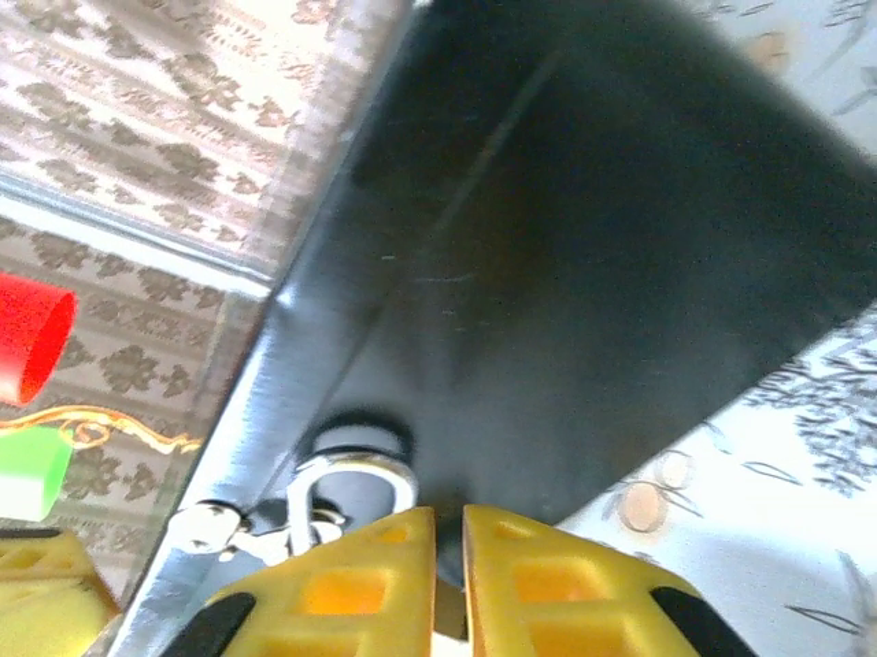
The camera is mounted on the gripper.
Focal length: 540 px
Q: Is the padlock at column 343, row 482 leftwards compared to the claw? True or false?
A: True
Q: At what distance from the camera does the padlock at column 343, row 482 appear? A rough figure will do.
A: 11 cm
